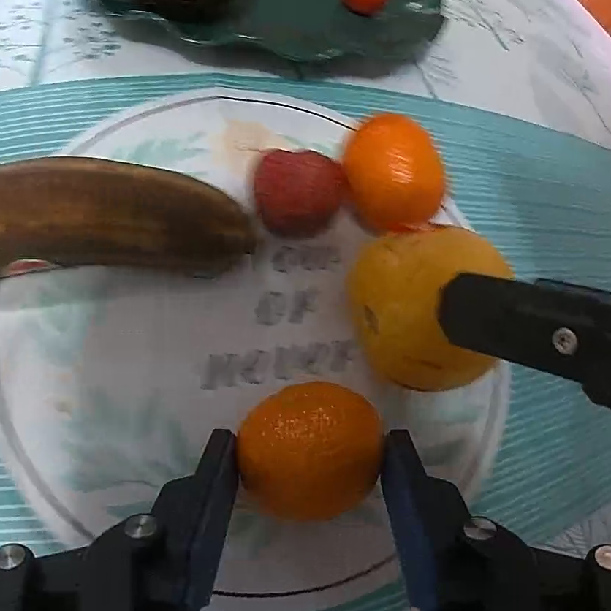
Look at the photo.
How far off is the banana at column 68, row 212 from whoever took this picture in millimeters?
~110mm.
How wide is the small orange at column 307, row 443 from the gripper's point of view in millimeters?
~36mm.
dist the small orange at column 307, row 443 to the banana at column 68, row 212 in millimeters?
~90mm.
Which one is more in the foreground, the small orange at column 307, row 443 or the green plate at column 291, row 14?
The small orange.
